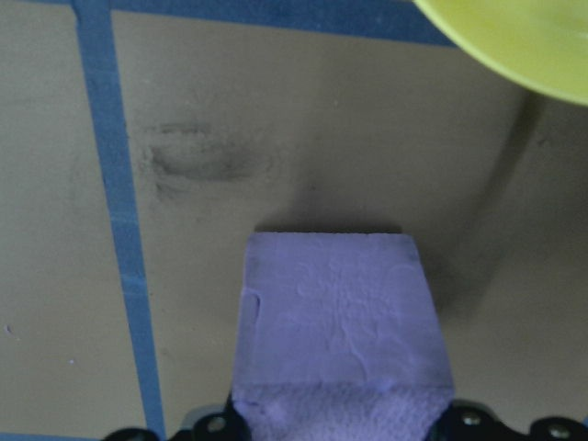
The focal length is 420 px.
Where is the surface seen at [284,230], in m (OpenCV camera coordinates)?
(-0.005, 0.004, 0.156)

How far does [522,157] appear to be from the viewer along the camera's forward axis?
0.457 feet

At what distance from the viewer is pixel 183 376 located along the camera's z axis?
0.21 metres

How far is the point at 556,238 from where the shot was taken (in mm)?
159

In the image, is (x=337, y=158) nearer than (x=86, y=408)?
Yes

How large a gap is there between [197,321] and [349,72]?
121mm

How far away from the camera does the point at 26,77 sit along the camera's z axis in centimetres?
12.4

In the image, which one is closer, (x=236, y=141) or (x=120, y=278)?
(x=236, y=141)

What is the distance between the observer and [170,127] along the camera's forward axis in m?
0.13

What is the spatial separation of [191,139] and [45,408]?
0.18 m

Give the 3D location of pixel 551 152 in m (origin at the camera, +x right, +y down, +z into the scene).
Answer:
(0.083, -0.022, 0.138)

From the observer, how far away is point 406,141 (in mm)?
136

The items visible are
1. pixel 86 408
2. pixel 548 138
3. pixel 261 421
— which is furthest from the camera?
pixel 86 408

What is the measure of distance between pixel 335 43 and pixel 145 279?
11.5cm

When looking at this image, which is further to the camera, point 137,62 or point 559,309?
point 559,309

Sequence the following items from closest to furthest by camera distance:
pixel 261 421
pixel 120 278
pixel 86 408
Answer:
pixel 261 421 → pixel 120 278 → pixel 86 408

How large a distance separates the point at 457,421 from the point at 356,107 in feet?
0.30

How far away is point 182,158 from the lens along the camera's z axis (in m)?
0.14

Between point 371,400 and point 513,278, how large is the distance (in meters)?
0.10

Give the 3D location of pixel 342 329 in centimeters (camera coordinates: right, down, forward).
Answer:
(1.2, 2.9, 11.4)

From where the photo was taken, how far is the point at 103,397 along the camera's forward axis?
21.8 centimetres

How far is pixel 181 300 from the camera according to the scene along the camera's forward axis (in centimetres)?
17.7

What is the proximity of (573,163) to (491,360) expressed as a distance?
0.345 ft
